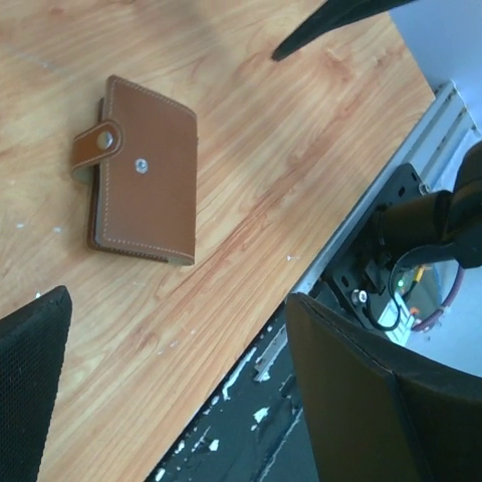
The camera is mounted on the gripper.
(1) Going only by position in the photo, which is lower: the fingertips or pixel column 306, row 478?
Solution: Pixel column 306, row 478 is lower in the photo.
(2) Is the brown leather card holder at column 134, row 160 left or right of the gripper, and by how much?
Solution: Approximately 2.9 centimeters to the left.
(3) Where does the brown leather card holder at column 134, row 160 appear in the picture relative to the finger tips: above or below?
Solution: The brown leather card holder at column 134, row 160 appears above the finger tips in the picture.
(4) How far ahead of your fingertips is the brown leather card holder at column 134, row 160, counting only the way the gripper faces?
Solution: 12.1 centimeters ahead.
